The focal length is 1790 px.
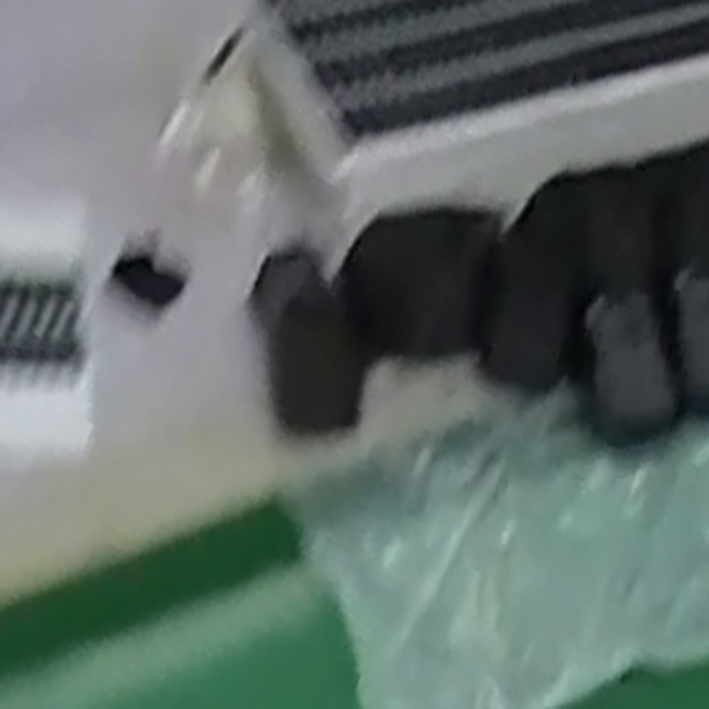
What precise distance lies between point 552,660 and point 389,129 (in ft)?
1.002

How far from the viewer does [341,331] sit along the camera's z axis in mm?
860

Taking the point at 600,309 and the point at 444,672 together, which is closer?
the point at 444,672

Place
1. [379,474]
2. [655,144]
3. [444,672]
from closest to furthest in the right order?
[444,672], [379,474], [655,144]

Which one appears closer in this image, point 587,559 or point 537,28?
point 587,559

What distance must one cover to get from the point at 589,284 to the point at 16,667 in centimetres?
33.1

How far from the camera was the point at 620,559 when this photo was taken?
781 mm

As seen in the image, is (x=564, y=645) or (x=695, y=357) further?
(x=695, y=357)

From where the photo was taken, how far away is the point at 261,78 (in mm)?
931

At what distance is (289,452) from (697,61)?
30.5cm

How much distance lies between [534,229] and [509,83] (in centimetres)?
9.0

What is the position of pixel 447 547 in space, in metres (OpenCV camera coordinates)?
(0.040, 0.084, 0.778)

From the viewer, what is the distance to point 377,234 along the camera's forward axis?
2.889ft

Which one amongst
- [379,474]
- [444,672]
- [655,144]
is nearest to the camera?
[444,672]

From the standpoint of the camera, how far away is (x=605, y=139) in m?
0.913

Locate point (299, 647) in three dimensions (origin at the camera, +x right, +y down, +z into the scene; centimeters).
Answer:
(-2.2, 12.0, 73.4)

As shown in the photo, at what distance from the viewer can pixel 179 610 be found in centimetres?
72.9

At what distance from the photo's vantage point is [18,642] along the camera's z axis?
72.0 centimetres

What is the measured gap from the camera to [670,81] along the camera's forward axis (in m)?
0.929

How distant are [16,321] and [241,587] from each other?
8.88 inches

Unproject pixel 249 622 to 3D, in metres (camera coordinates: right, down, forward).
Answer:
(-0.042, 0.109, 0.730)

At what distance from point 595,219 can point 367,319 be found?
12.3 centimetres

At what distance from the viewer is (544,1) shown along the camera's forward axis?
0.964 m
